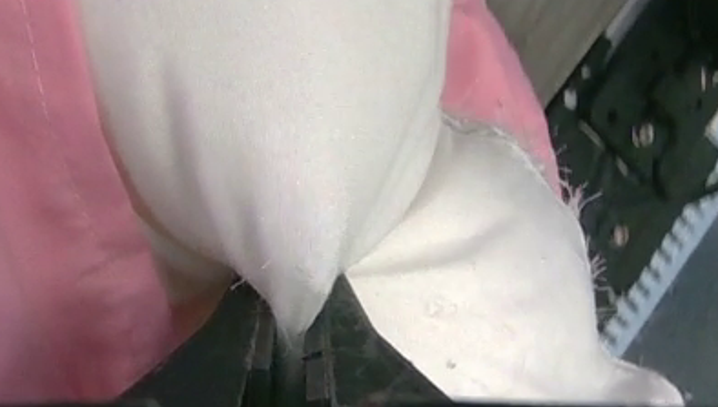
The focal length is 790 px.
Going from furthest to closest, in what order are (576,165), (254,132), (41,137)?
(576,165) > (41,137) > (254,132)

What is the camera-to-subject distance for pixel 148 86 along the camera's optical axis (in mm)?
138

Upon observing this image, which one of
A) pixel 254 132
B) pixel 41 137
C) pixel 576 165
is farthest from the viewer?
pixel 576 165

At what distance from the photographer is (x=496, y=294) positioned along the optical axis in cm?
17.0

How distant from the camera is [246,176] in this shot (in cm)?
12.9

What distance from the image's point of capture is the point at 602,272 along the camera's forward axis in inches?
16.90

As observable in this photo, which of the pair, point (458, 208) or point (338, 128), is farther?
point (458, 208)

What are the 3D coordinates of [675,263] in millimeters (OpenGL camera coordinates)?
(176, -33, -454)

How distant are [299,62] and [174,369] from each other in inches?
2.43

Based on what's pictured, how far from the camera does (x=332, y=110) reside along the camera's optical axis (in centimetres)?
13.2

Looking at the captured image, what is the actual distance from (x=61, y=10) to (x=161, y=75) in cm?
2.7

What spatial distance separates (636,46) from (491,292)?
286 mm

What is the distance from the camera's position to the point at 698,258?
46.1 cm

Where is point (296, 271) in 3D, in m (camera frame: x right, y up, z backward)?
(-0.010, -0.010, -0.121)

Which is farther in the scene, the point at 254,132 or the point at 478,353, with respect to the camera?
the point at 478,353

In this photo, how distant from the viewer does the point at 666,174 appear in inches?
16.79

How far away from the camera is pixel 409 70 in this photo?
0.145 m

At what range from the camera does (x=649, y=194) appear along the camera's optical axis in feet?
1.420

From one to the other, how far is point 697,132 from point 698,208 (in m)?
0.047

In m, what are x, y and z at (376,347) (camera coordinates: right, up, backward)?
(0.002, -0.018, -0.097)

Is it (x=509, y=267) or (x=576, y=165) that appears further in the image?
(x=576, y=165)

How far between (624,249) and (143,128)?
0.346 metres

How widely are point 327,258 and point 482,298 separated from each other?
0.055m
